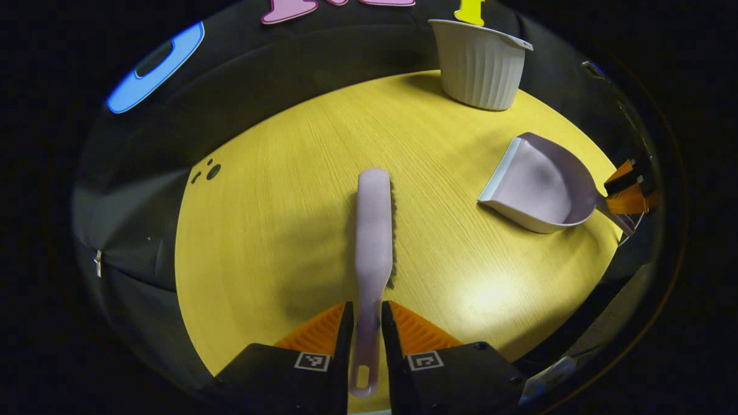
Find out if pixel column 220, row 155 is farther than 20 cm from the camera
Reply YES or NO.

YES.

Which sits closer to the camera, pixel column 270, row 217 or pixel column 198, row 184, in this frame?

Pixel column 270, row 217.

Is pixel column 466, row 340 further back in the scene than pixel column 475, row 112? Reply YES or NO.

NO.

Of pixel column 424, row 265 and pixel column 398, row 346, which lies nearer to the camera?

Pixel column 398, row 346.

